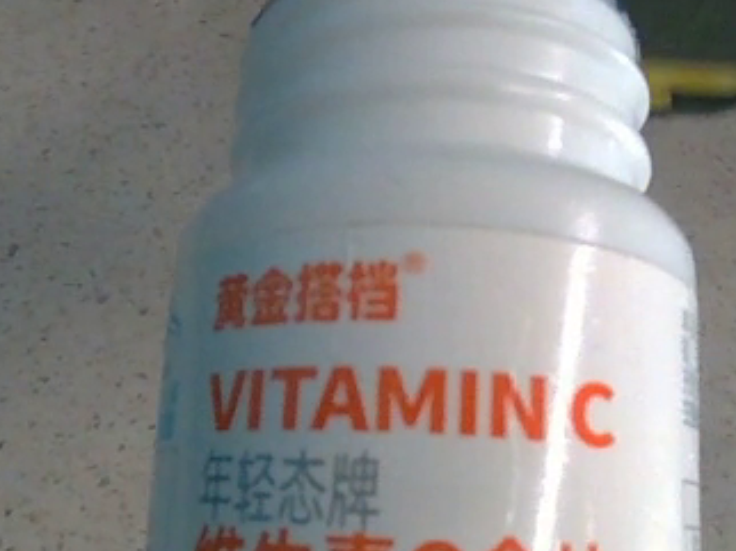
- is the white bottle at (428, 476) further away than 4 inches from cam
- No.
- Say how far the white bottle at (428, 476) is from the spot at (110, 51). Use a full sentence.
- The distance of the white bottle at (428, 476) from the spot at (110, 51) is about 17.9 inches.
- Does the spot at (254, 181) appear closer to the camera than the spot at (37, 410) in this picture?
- Yes.
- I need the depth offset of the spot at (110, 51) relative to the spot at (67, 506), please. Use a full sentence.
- Compared with the spot at (67, 506), the spot at (110, 51) is farther from the lens by 6.5 inches.
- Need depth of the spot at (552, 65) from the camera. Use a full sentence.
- The spot at (552, 65) lies at roughly 2.5 inches from the camera.
